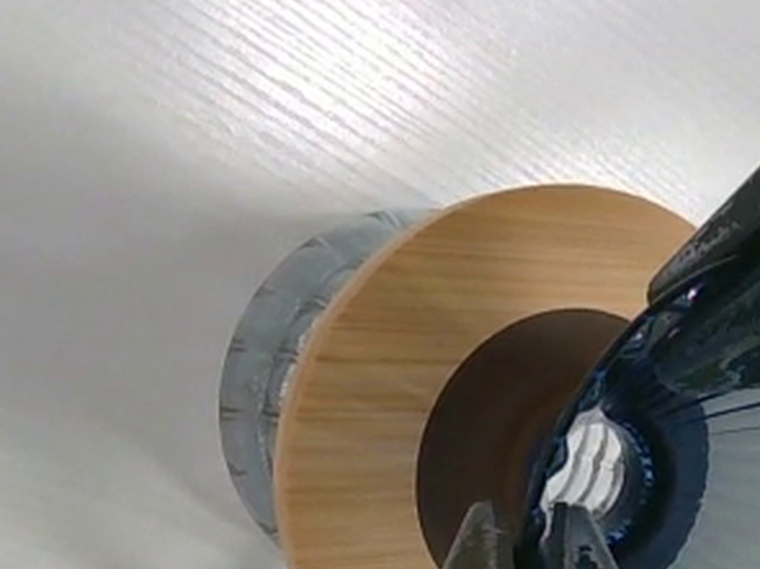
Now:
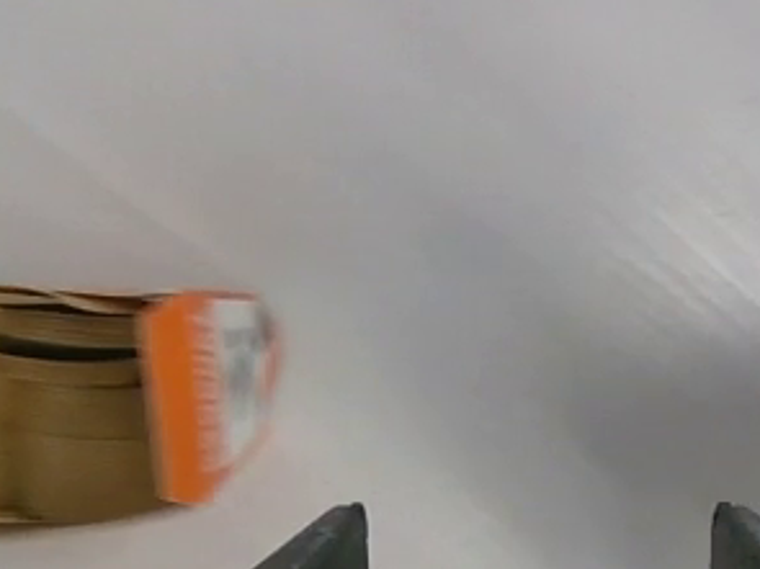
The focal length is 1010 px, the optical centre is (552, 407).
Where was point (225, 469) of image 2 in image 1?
out of view
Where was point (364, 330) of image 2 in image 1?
out of view
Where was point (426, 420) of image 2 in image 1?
out of view
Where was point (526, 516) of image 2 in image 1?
out of view
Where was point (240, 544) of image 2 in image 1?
out of view
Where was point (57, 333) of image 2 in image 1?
out of view
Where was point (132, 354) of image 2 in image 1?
out of view
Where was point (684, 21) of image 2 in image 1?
out of view
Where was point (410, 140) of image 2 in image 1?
out of view
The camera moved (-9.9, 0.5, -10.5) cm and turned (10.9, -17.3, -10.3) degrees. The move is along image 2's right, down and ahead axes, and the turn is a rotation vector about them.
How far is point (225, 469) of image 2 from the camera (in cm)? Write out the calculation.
Same point in image 1: out of view, so can't triangulate
Depth by eye ≈ 26.3 cm
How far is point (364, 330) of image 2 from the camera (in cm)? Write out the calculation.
Same point in image 1: out of view, so can't triangulate
Depth by eye ≈ 37.0 cm
